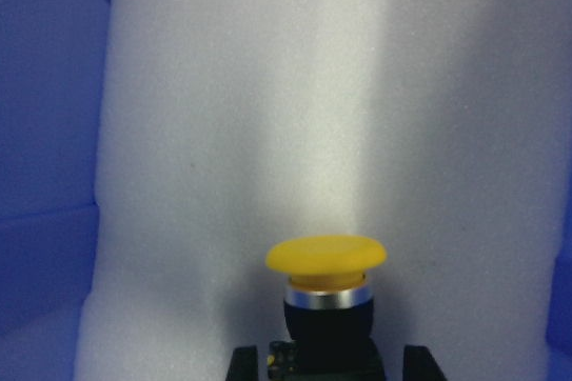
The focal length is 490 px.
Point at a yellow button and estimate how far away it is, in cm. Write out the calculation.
Location: (320, 262)
Opposite edges: (270, 267), (385, 259)
Size in the image = sqrt((385 - 270)**2 + (267 - 259)**2) = 115 px
Actual size ~ 3.9 cm
Distance from the camera = focal length * actual size / size in the image = 490 * 3.9 / 115 = 16.6 cm
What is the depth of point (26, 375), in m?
0.145
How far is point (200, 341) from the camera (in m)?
0.183
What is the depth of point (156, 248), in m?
0.180
